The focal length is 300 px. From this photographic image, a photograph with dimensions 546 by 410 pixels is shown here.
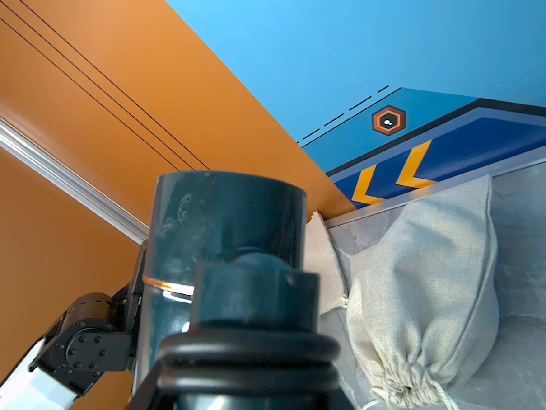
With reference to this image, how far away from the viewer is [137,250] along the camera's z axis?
89.5 centimetres

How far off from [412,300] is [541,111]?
10.98 inches

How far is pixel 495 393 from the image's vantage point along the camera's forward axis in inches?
11.32

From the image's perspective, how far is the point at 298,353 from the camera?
6.6 cm

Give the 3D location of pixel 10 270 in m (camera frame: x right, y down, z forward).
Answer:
(-0.639, 0.149, 0.671)

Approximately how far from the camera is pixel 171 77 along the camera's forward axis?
489 mm

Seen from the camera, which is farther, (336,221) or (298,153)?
(336,221)

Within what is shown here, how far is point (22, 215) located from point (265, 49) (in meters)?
0.735

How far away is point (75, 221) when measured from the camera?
2.615ft

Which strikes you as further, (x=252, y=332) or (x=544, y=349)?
(x=544, y=349)

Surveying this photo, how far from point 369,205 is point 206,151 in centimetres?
32.3

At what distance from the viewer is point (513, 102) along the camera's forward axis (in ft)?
1.291

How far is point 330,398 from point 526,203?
393mm

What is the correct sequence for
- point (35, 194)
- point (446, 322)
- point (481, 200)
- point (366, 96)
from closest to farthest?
point (446, 322) → point (481, 200) → point (366, 96) → point (35, 194)

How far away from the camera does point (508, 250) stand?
350mm

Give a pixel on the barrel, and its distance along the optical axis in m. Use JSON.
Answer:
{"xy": [224, 237], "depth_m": 0.079}

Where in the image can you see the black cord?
[248,355]

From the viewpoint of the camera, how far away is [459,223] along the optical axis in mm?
333

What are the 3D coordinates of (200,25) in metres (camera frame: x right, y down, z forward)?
(-0.104, -0.235, 0.415)
